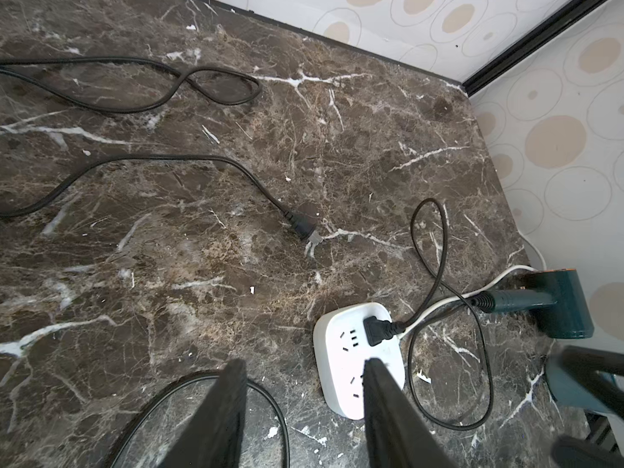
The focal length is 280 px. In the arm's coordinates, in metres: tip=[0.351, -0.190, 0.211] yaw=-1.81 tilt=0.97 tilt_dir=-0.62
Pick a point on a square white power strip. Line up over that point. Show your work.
Square white power strip: pixel (344, 350)
Going straight down, the gripper lands at: (197, 355)
Offset right in the image ≈ 0.141 m
Offset up in the image ≈ 0.001 m
Image right, in the arm's axes = (cos(yaw), sin(yaw)) = (cos(-1.81), sin(-1.81)) = (-0.237, -0.972)
Image up, in the arm's axes = (-sin(yaw), cos(yaw)) = (0.972, -0.237)
Move = offset right × image right + offset up × image up = 0.141 × (-0.237, -0.972) + 0.001 × (0.972, -0.237) = (-0.032, -0.137) m
Target = tip + move = (0.351, -0.190) + (-0.032, -0.137) = (0.319, -0.327) m
Distance to move = √((-0.032)² + (-0.137)²) = 0.141 m
Already lined up (within 0.02 m)? 0.141 ≥ 0.02, so no
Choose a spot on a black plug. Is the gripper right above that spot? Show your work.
Black plug: pixel (381, 329)
Going straight down, the gripper lands at: (197, 355)
Offset right in the image ≈ 0.180 m
Offset up in the image ≈ 0.021 m
Image right, in the arm's axes = (cos(yaw), sin(yaw)) = (cos(-1.81), sin(-1.81)) = (-0.237, -0.972)
Image up, in the arm's axes = (-sin(yaw), cos(yaw)) = (0.972, -0.237)
Move = offset right × image right + offset up × image up = 0.180 × (-0.237, -0.972) + 0.021 × (0.972, -0.237) = (-0.022, -0.180) m
Target = tip + move = (0.351, -0.190) + (-0.022, -0.180) = (0.329, -0.370) m
Distance to move = √((-0.022)² + (-0.180)²) = 0.181 m
Lined up (within 0.02 m)? 0.181 ≥ 0.02, so no
